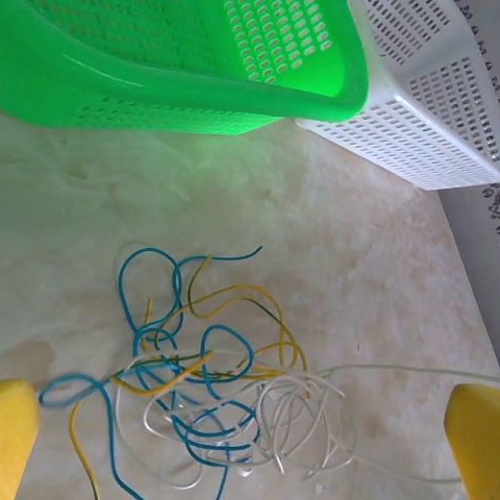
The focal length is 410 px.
[request] You're trying to reach the green plastic basket at (85,59). Move left or right?
[reply] left
[request] Going 10 centimeters along the direction the fingers point: short of the white basket at (430,125) still? Answer yes or no.
[reply] yes
[request] Determine the left-right offset of the white basket at (430,125) from the fingertips.
[reply] right by 15 centimeters
[request] The white basket at (430,125) relative to the end effector axis, up/down, as seen from the wrist camera?
[reply] up by 2 centimeters
[request] What's the depth to the green plastic basket at (85,59)?
[reply] 13 centimeters
[request] Check the wrist cam and decide if the hand goes up or down to aim at the green plastic basket at (85,59).
[reply] up
